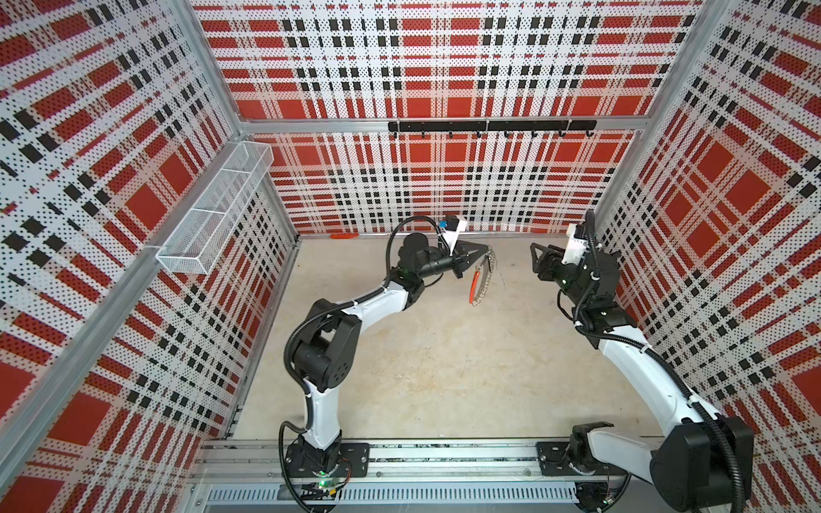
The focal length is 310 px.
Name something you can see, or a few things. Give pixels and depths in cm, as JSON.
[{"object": "white wire mesh basket", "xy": [196, 243], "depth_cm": 70.3}, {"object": "black hook rail", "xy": [506, 126], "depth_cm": 90.4}]
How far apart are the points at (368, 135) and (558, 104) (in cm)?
56.7
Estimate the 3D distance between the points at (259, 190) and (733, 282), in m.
1.335
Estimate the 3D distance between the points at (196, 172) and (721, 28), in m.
1.289
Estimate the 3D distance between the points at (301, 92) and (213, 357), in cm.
75.2
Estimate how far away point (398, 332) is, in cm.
97.3
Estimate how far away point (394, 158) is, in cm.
104.3
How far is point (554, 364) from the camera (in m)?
0.903
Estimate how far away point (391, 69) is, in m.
0.825
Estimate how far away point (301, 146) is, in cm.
99.1
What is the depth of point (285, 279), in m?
1.128
